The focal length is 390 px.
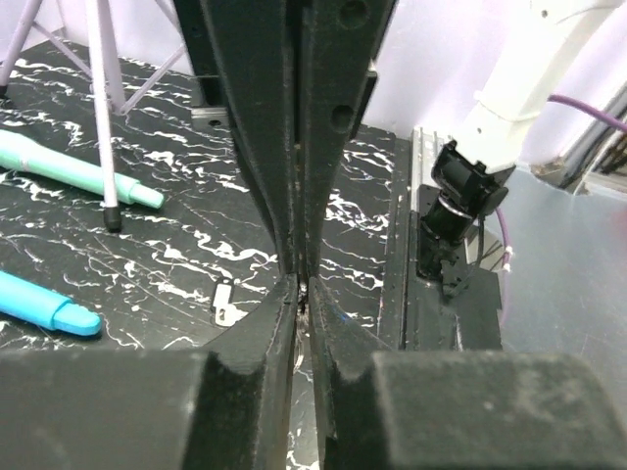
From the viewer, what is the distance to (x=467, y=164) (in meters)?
0.454

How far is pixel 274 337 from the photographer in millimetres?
86

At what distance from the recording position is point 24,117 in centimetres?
56.8

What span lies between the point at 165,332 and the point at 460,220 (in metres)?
0.392

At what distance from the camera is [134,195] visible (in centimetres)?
47.2

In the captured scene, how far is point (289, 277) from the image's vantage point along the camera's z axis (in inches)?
5.70

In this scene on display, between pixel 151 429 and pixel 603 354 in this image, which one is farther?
pixel 603 354

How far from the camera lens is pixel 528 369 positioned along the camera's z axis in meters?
0.033

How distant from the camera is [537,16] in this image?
33.9cm

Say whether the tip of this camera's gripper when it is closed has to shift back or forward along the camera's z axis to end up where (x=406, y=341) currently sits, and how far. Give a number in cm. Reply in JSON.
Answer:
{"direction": "forward", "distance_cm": 28.8}

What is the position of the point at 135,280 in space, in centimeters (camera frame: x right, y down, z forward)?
(-18.6, 4.6, 41.8)

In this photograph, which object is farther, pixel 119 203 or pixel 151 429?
pixel 119 203

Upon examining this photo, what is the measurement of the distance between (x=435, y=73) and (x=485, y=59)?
0.083 meters

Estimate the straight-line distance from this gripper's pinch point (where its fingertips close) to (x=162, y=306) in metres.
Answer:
0.299

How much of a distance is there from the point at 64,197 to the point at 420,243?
1.549ft

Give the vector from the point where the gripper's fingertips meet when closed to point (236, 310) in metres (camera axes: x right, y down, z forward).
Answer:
(-0.073, 0.060, 0.265)

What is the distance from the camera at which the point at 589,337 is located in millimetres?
489

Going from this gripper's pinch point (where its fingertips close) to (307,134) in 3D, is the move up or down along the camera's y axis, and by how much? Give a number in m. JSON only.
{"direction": "up", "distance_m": 0.053}

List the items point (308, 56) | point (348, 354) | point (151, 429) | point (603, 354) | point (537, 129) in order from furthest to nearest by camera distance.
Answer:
point (537, 129)
point (603, 354)
point (308, 56)
point (348, 354)
point (151, 429)

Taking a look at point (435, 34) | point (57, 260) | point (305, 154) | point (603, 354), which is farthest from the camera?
point (435, 34)

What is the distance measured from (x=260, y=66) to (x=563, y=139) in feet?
2.645

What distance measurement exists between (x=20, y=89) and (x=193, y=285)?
1.579 ft

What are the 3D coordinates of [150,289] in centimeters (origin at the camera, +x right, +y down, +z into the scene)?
(-16.9, 5.5, 41.4)

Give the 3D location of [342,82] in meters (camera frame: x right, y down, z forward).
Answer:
(0.011, -0.048, 0.118)

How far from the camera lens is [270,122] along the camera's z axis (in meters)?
0.125

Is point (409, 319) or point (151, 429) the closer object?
point (151, 429)

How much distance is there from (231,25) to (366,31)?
3.7 centimetres
